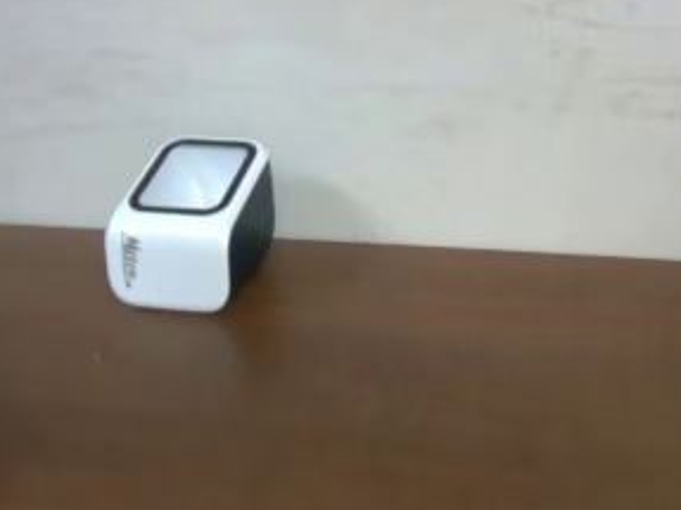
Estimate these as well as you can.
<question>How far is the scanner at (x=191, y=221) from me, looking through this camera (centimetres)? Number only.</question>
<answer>51.5</answer>
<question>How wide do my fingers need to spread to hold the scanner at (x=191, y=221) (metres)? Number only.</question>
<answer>0.119</answer>
